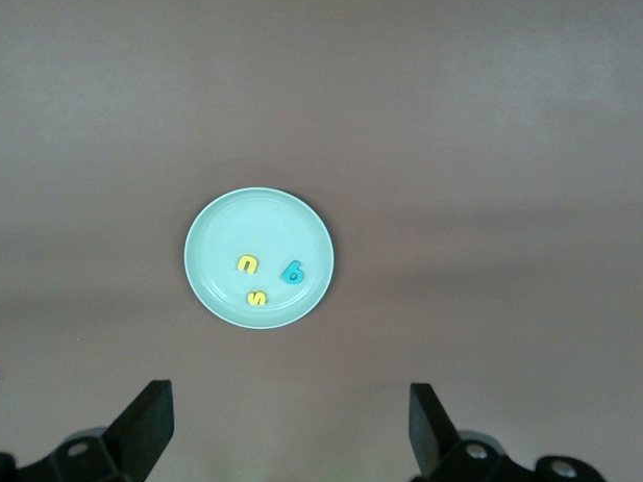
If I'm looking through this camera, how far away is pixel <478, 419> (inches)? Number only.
25.6
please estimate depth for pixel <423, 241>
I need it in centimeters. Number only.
56.9
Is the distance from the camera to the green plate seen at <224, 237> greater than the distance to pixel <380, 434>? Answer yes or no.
No.
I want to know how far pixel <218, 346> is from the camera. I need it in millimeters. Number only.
594
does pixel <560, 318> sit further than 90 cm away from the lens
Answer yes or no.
No.
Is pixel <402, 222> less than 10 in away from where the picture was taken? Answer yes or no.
No.
